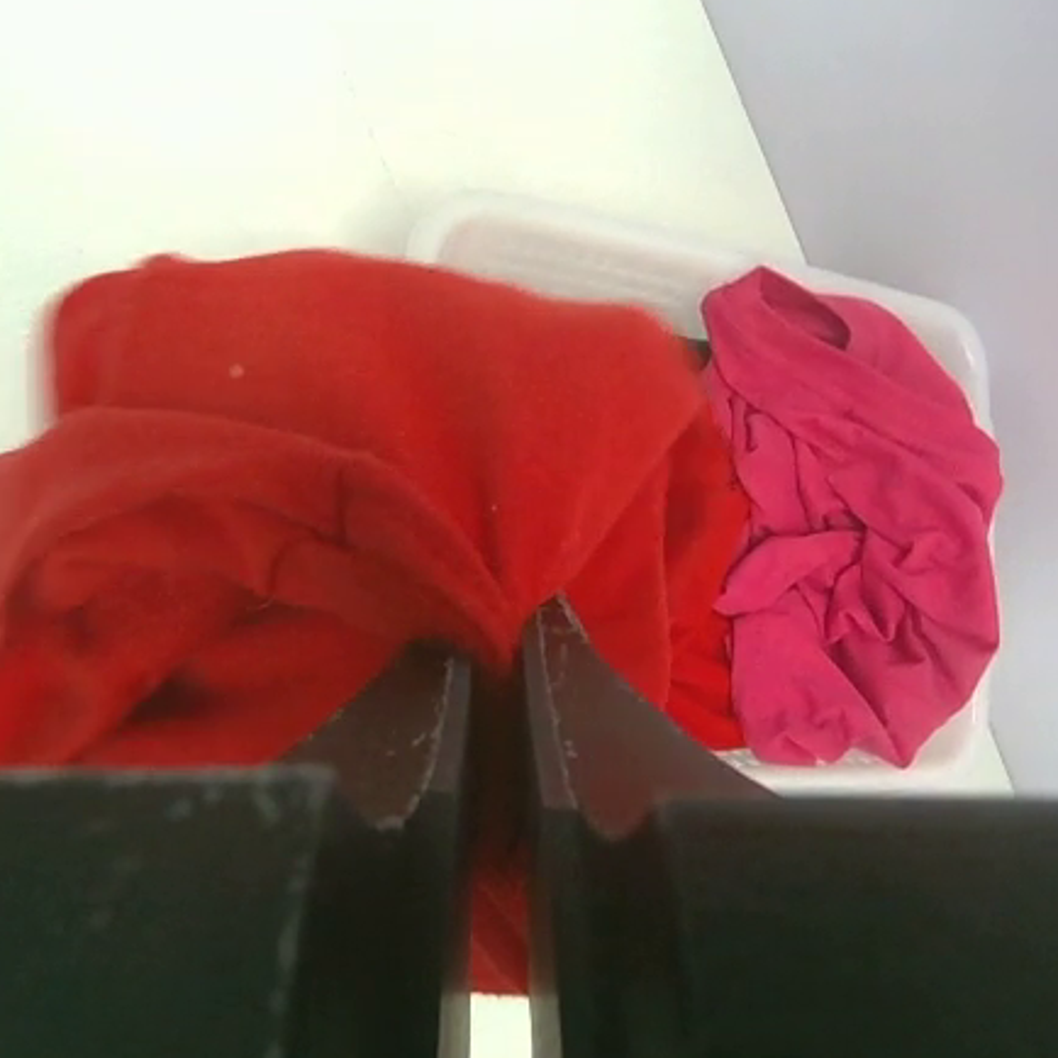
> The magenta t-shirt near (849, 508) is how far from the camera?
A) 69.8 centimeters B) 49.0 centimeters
B
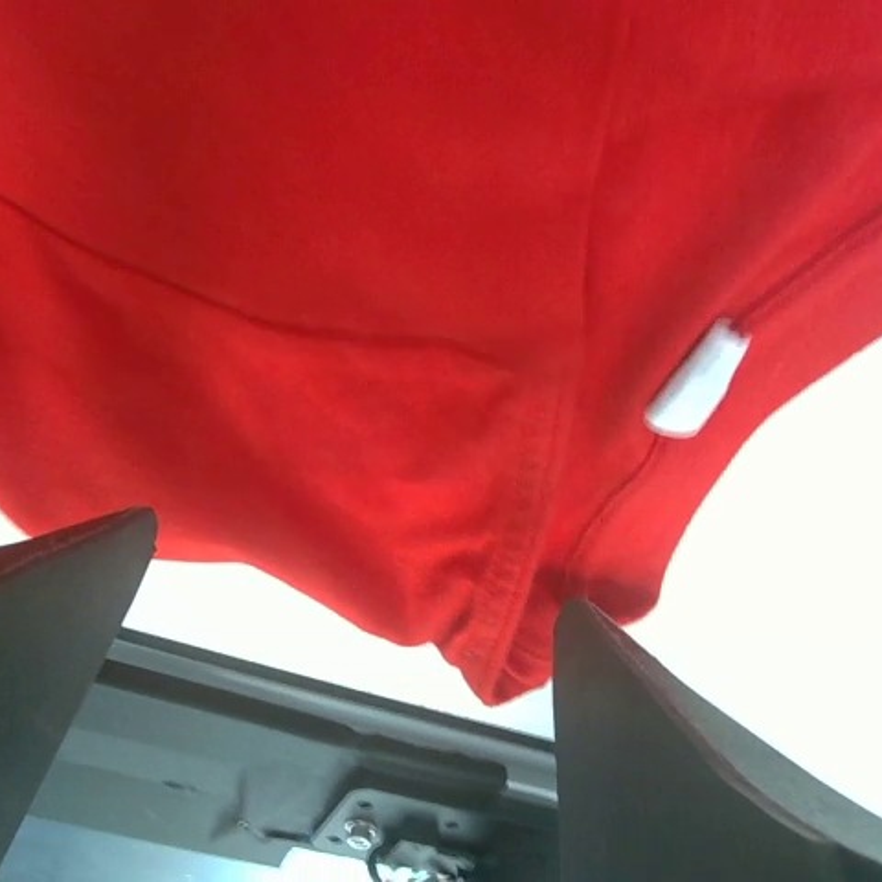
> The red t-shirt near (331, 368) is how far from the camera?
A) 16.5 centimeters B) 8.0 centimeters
A
